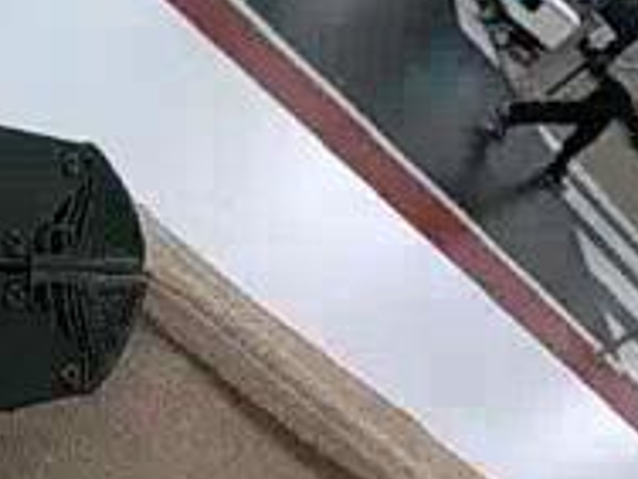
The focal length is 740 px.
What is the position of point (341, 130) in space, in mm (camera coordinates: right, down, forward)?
(95, -428, 2939)

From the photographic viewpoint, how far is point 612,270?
4997mm

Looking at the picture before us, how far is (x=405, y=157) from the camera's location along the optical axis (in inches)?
130.74

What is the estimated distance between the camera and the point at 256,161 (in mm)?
464

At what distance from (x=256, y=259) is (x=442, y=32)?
5702 millimetres

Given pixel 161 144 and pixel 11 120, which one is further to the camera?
pixel 161 144

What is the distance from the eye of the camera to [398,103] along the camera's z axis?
12.368ft

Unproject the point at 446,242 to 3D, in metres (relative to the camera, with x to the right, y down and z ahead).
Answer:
(0.539, 0.015, 3.054)

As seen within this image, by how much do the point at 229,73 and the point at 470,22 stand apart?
6.94m

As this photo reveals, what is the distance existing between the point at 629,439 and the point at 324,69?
2.78 m

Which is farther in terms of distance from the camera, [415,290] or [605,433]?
[605,433]

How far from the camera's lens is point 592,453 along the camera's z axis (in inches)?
22.34

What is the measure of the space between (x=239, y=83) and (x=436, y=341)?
0.22m

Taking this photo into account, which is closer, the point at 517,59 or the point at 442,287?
the point at 442,287

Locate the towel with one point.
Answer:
[351,460]

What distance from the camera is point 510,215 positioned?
402.6 centimetres

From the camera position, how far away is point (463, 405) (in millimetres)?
466

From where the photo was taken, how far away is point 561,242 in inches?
174.01
